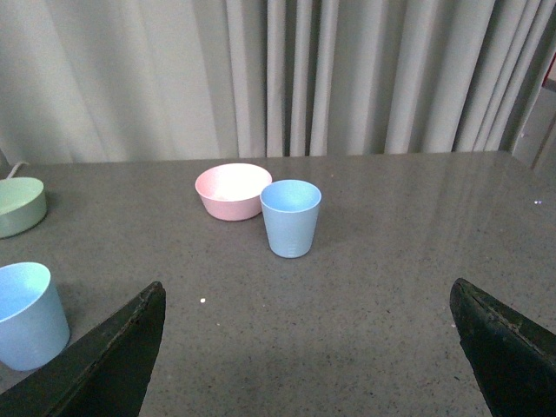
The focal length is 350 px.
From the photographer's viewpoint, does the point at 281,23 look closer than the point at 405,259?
No

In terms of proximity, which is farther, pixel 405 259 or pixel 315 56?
pixel 315 56

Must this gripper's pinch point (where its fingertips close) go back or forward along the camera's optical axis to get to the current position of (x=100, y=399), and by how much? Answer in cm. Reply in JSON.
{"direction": "back", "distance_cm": 3.2}

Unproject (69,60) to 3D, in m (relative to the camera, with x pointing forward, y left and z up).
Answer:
(0.596, 0.364, 0.265)

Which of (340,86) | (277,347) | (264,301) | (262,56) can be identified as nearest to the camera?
(277,347)

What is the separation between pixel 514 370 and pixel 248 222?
45.8 centimetres

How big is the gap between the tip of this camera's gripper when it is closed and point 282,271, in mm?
339

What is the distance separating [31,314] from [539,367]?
0.359 m

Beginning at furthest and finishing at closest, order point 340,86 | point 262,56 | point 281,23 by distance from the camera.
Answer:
point 340,86 → point 262,56 → point 281,23

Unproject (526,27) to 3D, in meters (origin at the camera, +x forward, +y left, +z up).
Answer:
(0.568, -0.410, 0.307)

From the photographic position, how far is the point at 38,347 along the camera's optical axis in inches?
12.61

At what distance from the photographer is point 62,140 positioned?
0.695 metres

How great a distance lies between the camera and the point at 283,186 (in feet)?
1.520

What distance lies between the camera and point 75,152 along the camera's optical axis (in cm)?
70.8

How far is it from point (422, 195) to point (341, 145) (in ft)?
0.705

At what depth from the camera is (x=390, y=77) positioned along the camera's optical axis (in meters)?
0.663

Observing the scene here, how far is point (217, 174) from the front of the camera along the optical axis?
584mm

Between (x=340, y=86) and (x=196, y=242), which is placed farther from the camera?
(x=340, y=86)

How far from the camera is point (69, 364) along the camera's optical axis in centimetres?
6.6

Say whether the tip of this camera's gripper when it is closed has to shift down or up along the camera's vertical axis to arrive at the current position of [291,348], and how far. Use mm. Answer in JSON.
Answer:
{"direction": "down", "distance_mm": 113}

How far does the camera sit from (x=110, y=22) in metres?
0.576

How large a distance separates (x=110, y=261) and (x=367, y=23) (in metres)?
0.555

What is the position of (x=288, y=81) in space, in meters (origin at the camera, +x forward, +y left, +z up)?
(0.639, -0.020, 0.243)

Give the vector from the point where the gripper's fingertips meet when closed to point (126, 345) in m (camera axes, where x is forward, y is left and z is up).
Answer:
(-0.024, 0.042, -0.007)

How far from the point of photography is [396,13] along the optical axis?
595 millimetres

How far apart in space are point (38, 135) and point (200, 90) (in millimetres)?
352

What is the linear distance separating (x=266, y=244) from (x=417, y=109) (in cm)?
43.4
